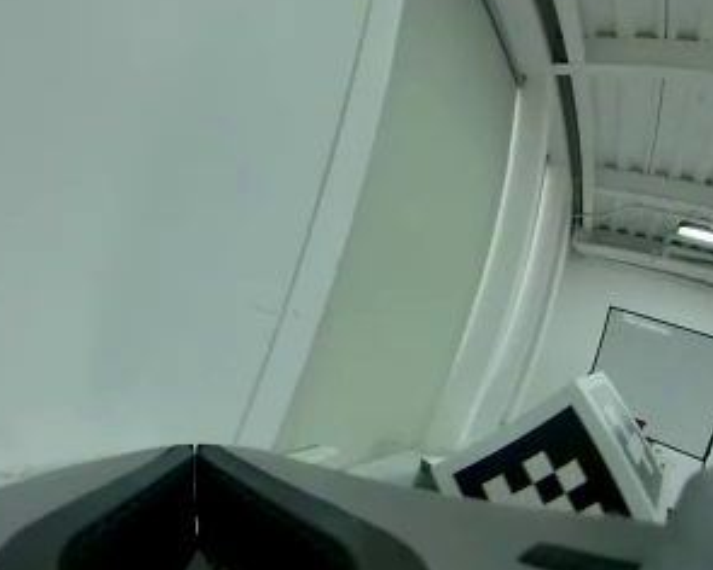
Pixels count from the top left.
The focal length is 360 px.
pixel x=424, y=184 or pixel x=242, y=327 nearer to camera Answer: pixel x=242, y=327
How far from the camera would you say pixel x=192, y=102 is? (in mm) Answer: 340
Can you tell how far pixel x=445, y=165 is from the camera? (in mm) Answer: 1326
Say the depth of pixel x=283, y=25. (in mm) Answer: 419
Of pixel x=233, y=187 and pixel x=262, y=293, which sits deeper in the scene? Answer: pixel x=262, y=293
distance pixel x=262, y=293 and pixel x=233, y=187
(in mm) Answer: 154
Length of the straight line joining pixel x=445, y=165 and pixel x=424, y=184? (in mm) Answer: 185
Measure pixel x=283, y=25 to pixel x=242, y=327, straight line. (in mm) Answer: 413
